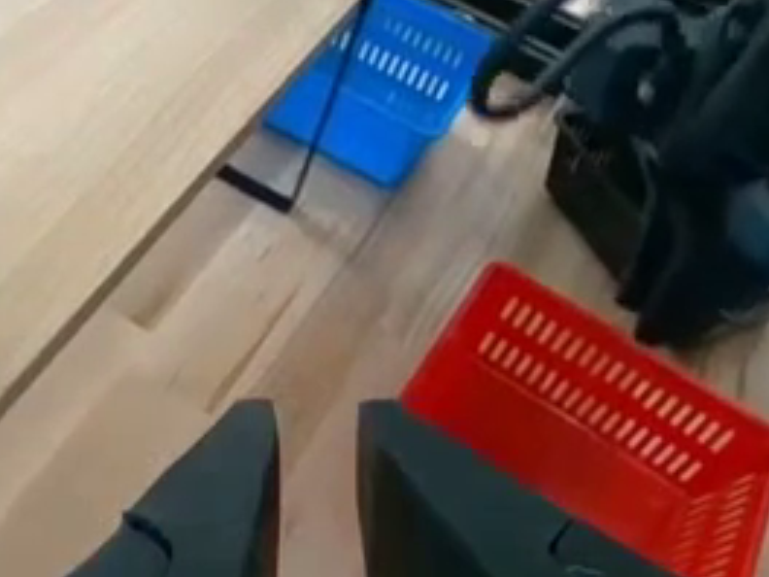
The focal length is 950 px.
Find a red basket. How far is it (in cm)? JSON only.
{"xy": [598, 424], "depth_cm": 46.7}
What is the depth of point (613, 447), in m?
0.467
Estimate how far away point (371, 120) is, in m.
0.521
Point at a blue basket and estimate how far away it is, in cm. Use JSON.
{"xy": [423, 45], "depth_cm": 58.8}
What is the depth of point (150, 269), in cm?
48.0
